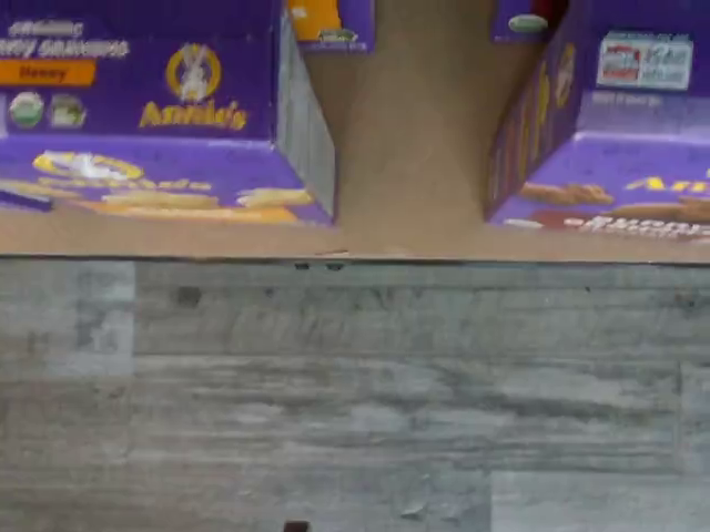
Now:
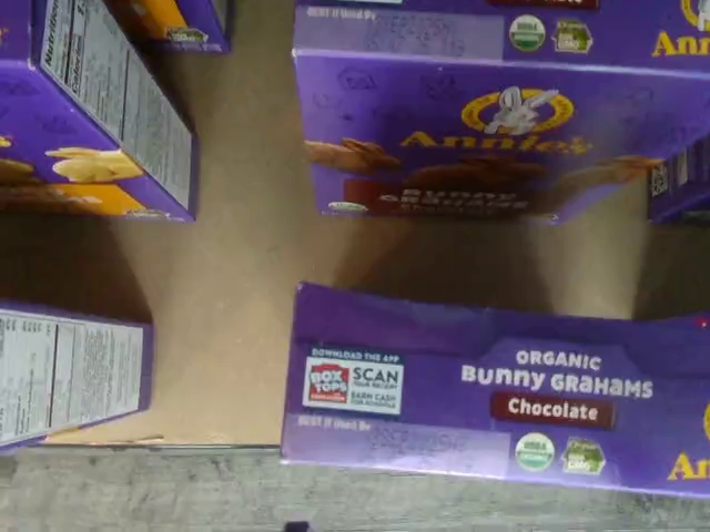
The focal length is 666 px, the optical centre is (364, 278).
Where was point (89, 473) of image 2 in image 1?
[265, 303]
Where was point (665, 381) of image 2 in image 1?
out of view
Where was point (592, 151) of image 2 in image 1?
out of view
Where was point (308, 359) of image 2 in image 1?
[603, 42]
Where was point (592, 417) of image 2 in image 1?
out of view
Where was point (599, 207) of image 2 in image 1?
out of view
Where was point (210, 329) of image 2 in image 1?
[387, 154]
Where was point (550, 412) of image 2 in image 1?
out of view
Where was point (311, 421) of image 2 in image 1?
[604, 98]
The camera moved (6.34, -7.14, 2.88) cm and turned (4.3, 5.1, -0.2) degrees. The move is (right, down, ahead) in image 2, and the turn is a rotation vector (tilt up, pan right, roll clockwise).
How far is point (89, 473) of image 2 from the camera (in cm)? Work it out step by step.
In image 1: (265, 303)
Lens distortion: small
Corrected for the turn = (265, 303) rotated by (-4.3, -5.1, 0.2) degrees = (202, 354)
Shift in y = 354 − 473 = -119 px
Pixels from centre = 354 − 278 = 76 px
Depth = (focal length × move down − pixels from centre × move ahead) / shift = (666 × (-7.14) − 76 × 2.88) / (-119) = (-4755.24 − 218.88) / (-119) = -4974.12 / (-119) = 41.8 cm
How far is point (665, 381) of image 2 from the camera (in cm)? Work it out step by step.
In image 1: out of view, so can't triangulate
Depth ≈ 17.0 cm
